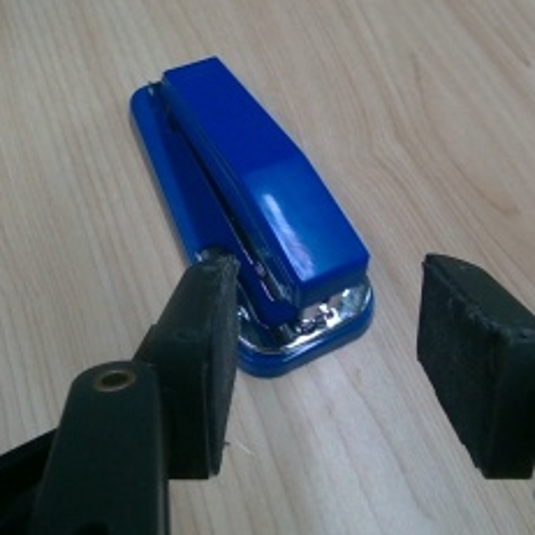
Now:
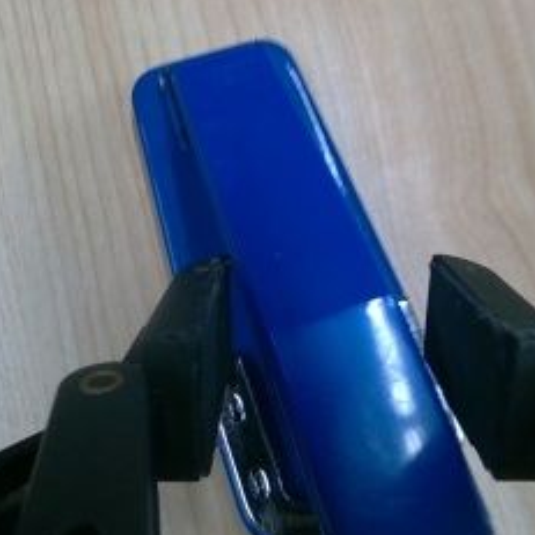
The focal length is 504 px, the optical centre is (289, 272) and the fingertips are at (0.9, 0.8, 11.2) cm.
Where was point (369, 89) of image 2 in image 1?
[286, 94]
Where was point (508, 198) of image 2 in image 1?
[386, 151]
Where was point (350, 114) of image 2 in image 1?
[276, 110]
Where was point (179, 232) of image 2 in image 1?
[179, 202]
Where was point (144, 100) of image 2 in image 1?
[139, 107]
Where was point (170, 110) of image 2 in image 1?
[158, 106]
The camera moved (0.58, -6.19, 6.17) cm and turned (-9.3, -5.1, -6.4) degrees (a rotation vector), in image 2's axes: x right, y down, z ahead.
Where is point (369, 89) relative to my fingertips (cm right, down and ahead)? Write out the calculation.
Same point in image 1: (286, 94)
Lens distortion: small
Without the rotation = (286, 94) rotated by (9.3, 5.1, 6.4) degrees = (359, -2)
Parallax in y = -2 - 89 = -91 px
Pixels from centre = -2 - 272 = -274 px
Depth = (focal length * move down - pixels from centre * move ahead) / parallax = (504 * (-6.19) - (-274) * 6.17) / (-91) = (-3119.76 - (-1690.58)) / (-91) = -1429.18 / (-91) = 15.7 cm
Right of the camera = (x - centre x) * depth / focal length = (369 - 289) * 15.7 / 504 = 2.5 cm
Down from the camera = (y - centre y) * depth / focal length = (89 - 272) * 15.7 / 504 = -5.7 cm
From the fingertips = (right, down, depth) - fingertips = (2.5, -5.7, 15.7) - (0.9, 0.8, 11.2) = (1.6, -6.5, 4.5) cm
Between the fingers? no
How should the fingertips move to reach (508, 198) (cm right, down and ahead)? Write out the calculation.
Same point in image 1: (386, 151)
Lens distortion: small
Without the rotation = (386, 151) rotated by (9.3, 5.1, 6.4) degrees = (459, 72)
Parallax in y = 72 - 198 = -126 px
Pixels from centre = 72 - 272 = -200 px
Depth = (focal length * move down - pixels from centre * move ahead) / parallax = (504 * (-6.19) - (-200) * 6.17) / (-126) = (-3119.76 - (-1234)) / (-126) = -1885.76 / (-126) = 15.0 cm
Right of the camera = (x - centre x) * depth / focal length = (508 - 289) * 15.0 / 504 = 6.5 cm
Down from the camera = (y - centre y) * depth / focal length = (198 - 272) * 15.0 / 504 = -2.2 cm
From the fingertips = (right, down, depth) - fingertips = (6.5, -2.2, 15.0) - (0.9, 0.8, 11.2) = (5.6, -3.0, 3.8) cm
Between the fingers? no
